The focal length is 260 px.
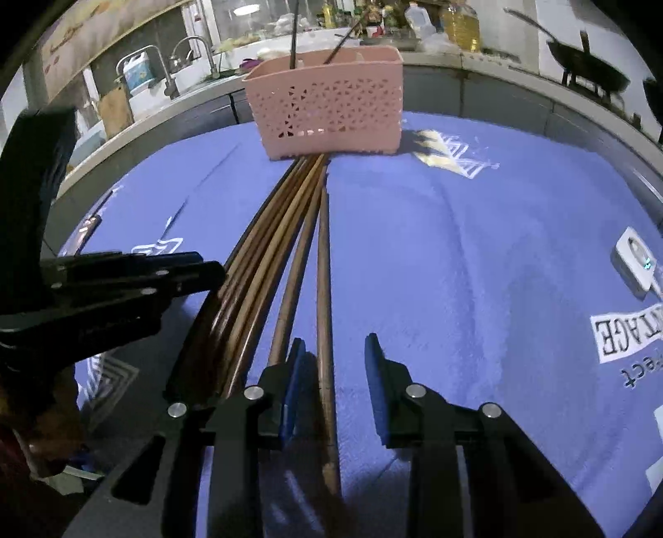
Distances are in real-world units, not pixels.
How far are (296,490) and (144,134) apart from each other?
35.92 inches

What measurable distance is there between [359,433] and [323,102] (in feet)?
0.880

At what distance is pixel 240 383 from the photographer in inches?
4.85

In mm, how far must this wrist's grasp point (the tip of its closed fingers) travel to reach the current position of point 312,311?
29

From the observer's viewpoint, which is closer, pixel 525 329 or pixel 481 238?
pixel 525 329

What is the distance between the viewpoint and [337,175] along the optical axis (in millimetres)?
226

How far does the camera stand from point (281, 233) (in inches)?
7.09

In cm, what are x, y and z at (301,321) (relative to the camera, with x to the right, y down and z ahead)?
(-1.8, 2.2, 14.2)

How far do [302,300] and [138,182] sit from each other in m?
0.456

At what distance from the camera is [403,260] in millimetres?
157

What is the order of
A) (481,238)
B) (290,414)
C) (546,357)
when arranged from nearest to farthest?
(290,414)
(546,357)
(481,238)

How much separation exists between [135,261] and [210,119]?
2.238 ft

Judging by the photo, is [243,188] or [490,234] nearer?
[490,234]

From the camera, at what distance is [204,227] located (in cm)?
20.9

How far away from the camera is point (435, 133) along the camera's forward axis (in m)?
0.277

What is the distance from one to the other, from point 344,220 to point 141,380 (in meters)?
0.191

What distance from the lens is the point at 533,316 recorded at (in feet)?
0.392

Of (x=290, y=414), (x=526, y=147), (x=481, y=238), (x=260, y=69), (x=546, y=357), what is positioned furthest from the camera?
(x=526, y=147)

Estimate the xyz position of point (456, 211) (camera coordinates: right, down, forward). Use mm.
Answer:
(95, -56, 178)

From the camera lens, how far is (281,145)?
25.2 cm

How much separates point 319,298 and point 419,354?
0.210 feet

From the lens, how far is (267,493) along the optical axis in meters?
0.088

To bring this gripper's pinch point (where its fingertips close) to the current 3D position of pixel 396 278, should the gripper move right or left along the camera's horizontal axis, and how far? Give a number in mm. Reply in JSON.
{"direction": "right", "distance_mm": 36}

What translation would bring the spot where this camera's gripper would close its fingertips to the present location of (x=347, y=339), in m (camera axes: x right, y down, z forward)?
(0.006, -0.007, 0.003)

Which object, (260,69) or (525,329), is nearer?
(525,329)

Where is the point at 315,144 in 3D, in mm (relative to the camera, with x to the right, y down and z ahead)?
(-21, -150, 247)

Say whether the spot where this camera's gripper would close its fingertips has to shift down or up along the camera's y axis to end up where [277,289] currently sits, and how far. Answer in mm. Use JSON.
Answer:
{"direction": "up", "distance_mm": 33}
